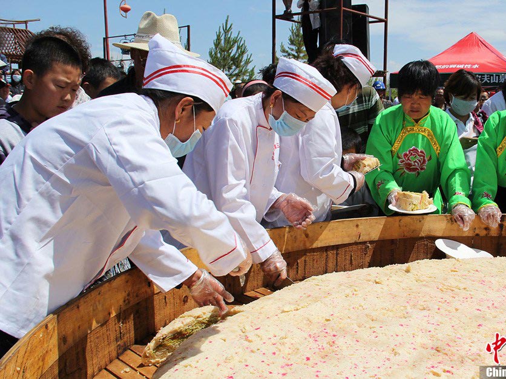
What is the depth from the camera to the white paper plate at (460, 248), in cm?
299.2
